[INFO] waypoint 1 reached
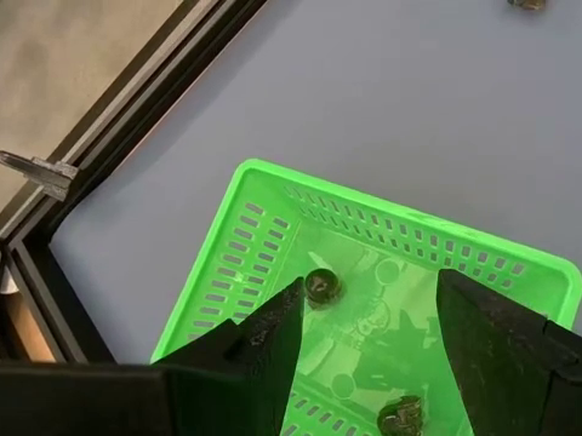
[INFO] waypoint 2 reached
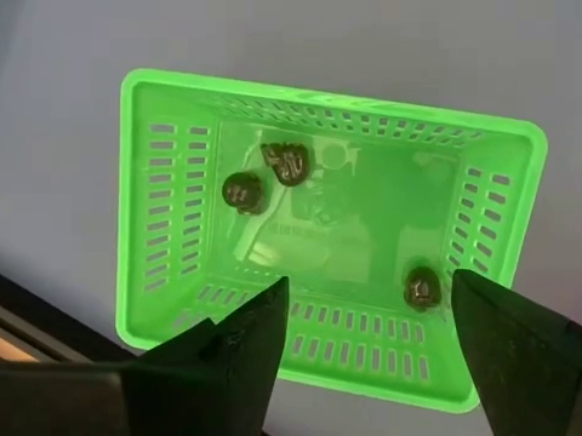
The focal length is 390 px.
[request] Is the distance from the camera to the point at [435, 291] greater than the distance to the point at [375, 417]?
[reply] no
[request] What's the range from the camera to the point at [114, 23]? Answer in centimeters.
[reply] 20.7 centimeters
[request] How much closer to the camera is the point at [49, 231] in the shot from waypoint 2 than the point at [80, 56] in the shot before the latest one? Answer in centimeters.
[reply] 137.5 centimeters
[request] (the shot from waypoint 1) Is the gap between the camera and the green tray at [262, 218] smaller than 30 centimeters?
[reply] yes
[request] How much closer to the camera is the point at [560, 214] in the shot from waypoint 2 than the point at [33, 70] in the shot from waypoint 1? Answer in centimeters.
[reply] 152.7 centimeters
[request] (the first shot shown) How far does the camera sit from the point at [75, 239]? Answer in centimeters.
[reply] 30.5 centimeters
